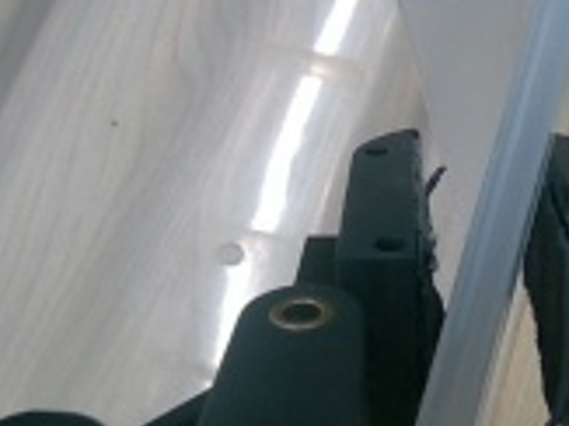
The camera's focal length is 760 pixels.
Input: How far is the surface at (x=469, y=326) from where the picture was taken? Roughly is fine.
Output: About 84 millimeters from the camera.
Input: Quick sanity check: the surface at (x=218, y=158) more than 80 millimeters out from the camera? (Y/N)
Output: Y
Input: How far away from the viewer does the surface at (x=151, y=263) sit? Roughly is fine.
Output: Around 194 millimeters.
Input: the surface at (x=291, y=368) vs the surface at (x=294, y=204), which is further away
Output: I'd go with the surface at (x=294, y=204).
